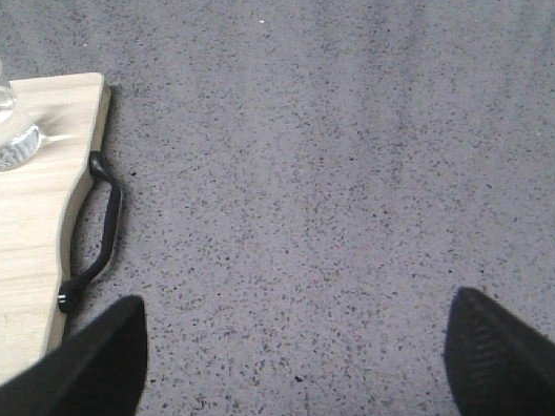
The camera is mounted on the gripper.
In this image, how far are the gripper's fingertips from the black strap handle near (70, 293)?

20.6 cm

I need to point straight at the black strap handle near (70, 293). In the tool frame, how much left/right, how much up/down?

12.3 cm to the left, 8.0 cm down

